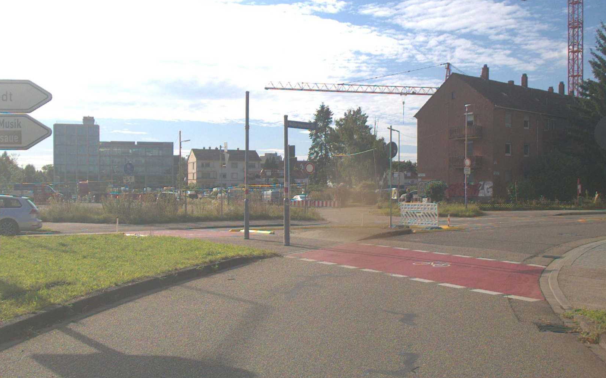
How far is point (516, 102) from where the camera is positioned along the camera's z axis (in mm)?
63344

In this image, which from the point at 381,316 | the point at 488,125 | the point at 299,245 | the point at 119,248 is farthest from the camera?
the point at 488,125

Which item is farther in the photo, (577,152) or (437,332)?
(577,152)

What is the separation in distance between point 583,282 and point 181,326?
736 centimetres

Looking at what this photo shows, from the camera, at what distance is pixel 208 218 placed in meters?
29.8

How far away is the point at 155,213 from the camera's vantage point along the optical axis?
29.2 m

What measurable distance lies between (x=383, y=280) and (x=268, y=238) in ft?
29.4

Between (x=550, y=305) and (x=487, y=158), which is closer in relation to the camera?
(x=550, y=305)

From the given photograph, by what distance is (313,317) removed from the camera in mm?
7470

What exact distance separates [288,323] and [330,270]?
475 centimetres

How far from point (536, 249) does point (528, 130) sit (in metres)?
49.8

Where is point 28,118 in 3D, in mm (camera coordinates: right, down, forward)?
(-4058, -990, 8851)

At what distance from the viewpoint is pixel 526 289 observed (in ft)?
33.0

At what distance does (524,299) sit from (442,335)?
112 inches

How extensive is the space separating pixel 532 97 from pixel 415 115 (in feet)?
45.1

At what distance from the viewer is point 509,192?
5615cm

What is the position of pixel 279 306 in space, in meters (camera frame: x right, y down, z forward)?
(-0.32, 1.52, 8.12)

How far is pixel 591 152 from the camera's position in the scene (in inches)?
2430

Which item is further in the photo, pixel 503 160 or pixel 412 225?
pixel 503 160

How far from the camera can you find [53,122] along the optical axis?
8.76m

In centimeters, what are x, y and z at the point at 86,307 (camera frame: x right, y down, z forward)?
(-274, 143, 756)

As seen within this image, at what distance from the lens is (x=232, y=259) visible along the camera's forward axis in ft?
41.2

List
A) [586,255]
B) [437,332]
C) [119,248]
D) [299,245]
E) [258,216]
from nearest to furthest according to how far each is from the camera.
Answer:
1. [437,332]
2. [119,248]
3. [586,255]
4. [299,245]
5. [258,216]
